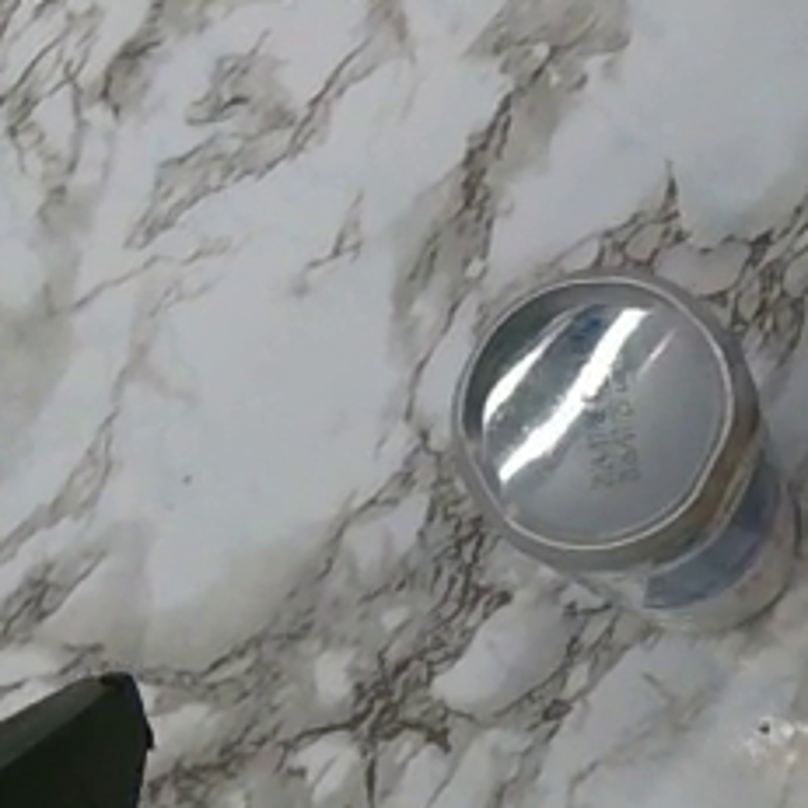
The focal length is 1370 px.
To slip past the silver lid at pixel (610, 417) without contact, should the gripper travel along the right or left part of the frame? left
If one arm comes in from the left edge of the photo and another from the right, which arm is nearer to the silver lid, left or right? right
